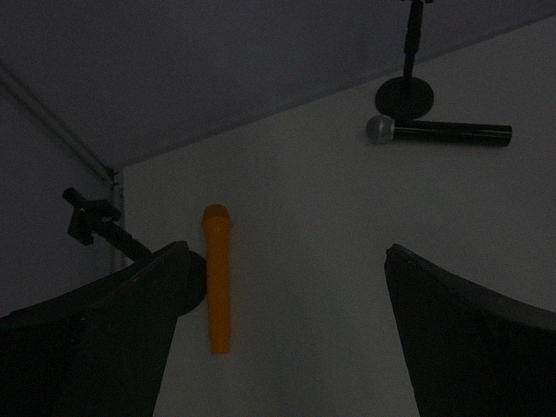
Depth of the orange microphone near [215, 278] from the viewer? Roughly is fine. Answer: 505 mm
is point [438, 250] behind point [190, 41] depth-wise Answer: No
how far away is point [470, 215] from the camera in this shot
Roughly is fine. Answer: 517 mm
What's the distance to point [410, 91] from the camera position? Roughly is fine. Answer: 647 mm
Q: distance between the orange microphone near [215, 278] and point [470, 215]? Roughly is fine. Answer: 399 mm
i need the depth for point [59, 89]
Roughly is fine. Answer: 576 mm
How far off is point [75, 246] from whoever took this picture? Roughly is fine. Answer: 580 mm
